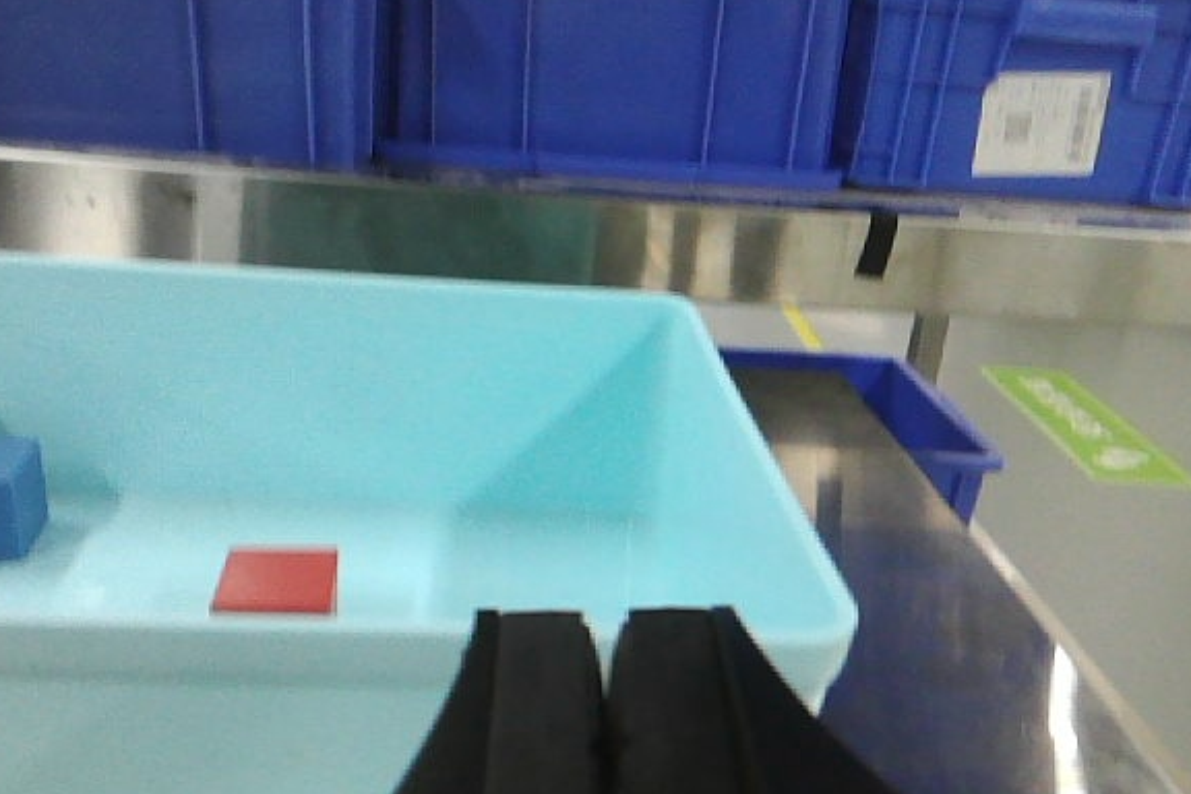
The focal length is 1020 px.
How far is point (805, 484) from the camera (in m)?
0.511
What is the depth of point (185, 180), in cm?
58.2
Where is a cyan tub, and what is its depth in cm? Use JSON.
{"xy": [354, 383], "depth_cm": 42.6}
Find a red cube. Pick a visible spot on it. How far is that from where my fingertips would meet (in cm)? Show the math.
Where the fingertips would meet: pixel (601, 652), depth ≈ 12.0 cm
Red cube: pixel (276, 577), depth ≈ 32.8 cm
Forward = object depth − fingertip depth = 32.8 − 12.0 = 20.8 cm
Right of the fingertips ≈ -10.4 cm
Down from the fingertips ≈ 2.8 cm
Straight-line distance = √(forward² + right² + down²) = √(20.8² + (-10.4)² + 2.8²) = 23.4 cm
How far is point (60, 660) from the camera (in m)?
0.207
